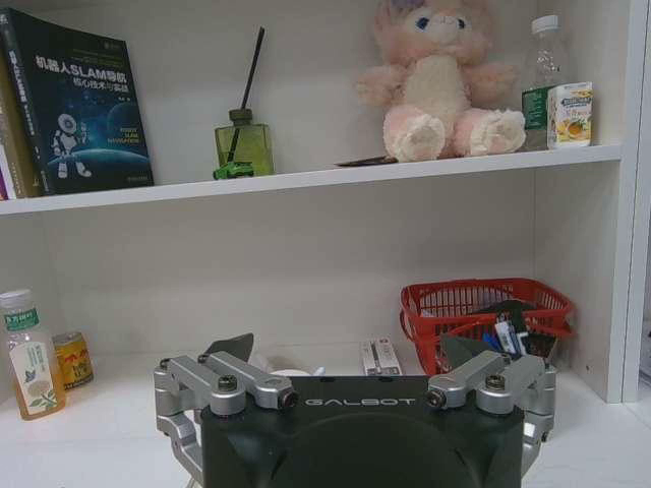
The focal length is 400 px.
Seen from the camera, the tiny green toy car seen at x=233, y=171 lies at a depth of 21.9 inches.
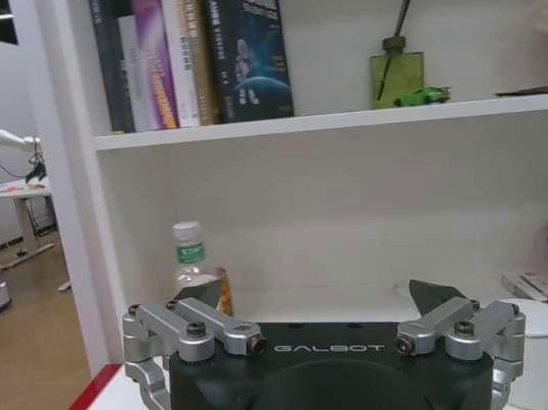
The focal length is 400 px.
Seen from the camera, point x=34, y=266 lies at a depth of 146.3 inches.
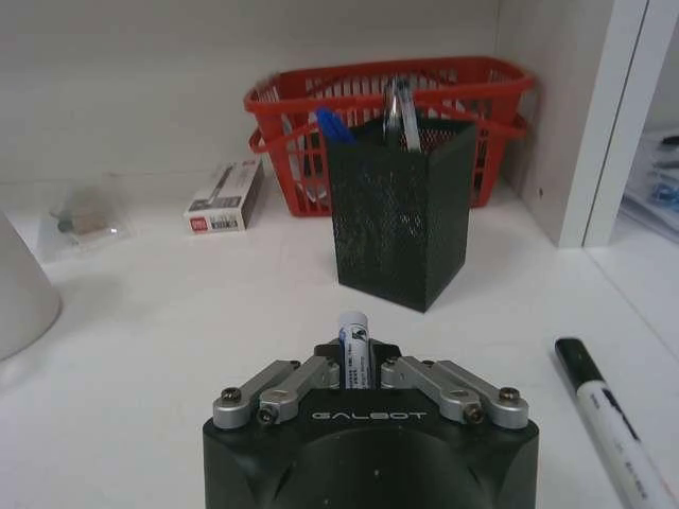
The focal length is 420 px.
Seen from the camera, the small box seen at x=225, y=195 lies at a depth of 16.7 inches.
